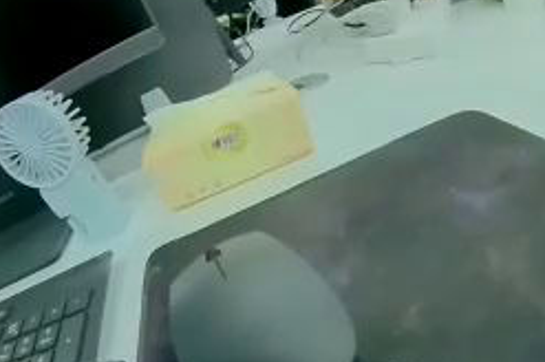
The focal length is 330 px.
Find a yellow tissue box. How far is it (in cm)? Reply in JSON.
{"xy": [239, 133], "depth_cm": 23.1}
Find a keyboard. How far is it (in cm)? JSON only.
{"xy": [38, 329], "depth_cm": 17.3}
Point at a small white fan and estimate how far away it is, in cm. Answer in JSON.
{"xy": [38, 133], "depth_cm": 21.2}
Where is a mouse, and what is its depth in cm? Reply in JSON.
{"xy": [259, 329], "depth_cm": 10.9}
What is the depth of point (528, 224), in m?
0.125
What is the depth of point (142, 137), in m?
0.463
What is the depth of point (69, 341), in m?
0.156
